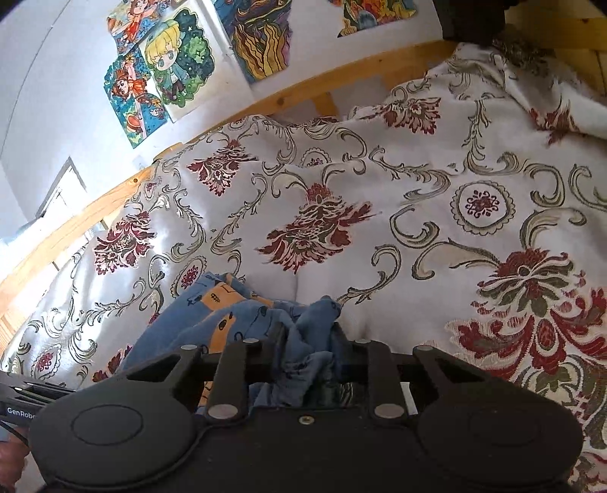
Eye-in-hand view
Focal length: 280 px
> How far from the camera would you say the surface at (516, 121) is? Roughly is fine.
roughly 27 centimetres
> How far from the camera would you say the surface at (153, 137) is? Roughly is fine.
roughly 88 centimetres
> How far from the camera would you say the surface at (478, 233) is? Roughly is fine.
roughly 22 centimetres
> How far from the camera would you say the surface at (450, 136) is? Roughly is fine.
roughly 34 centimetres
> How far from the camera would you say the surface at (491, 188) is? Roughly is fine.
roughly 25 centimetres
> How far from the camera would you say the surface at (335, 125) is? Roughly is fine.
roughly 44 centimetres
